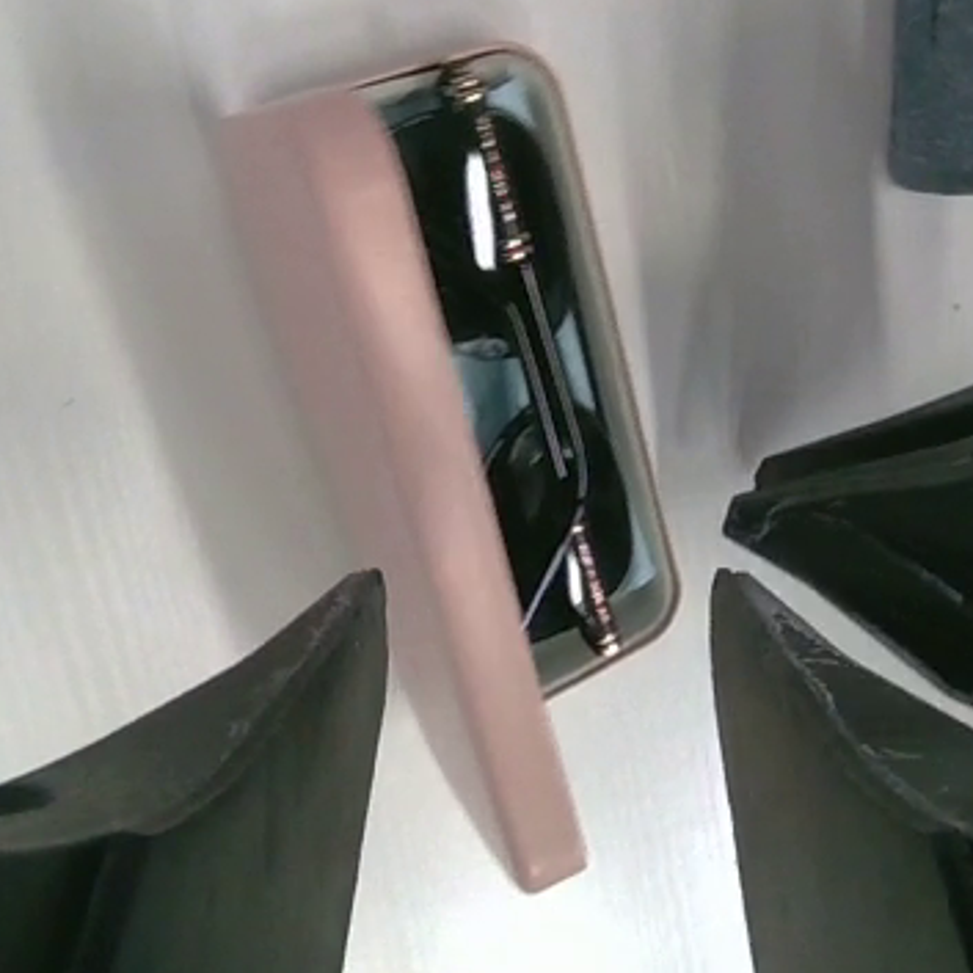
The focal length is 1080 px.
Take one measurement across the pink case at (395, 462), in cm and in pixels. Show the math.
Actual size ~ 14.1 cm
Endpoints: (295, 101), (502, 847)
Size in pixels = sqrt((502 - 295)**2 + (847 - 101)**2) = 774 px
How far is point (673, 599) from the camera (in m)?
0.300
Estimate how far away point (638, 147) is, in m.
0.281
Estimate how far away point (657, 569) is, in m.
0.294
